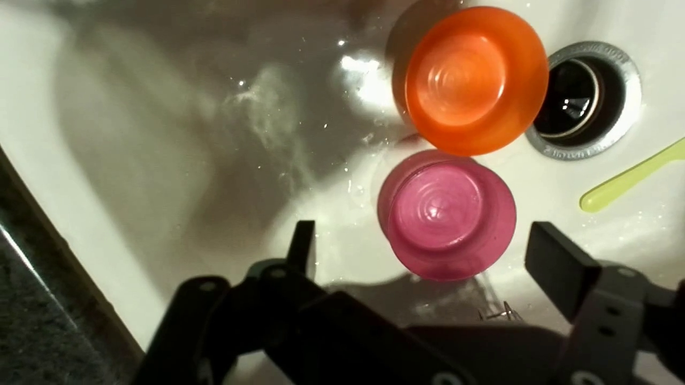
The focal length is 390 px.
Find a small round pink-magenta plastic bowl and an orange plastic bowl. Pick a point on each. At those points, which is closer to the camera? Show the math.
Small round pink-magenta plastic bowl: at (444, 214), depth ≈ 38.5 cm
Orange plastic bowl: at (476, 80), depth ≈ 33.5 cm
Compare the depths: 33.5 < 38.5
Closer to the camera: orange plastic bowl
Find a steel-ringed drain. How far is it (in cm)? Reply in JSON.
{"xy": [586, 104], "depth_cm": 37.7}
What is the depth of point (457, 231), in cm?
39.0
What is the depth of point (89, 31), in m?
0.253
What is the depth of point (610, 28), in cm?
34.4
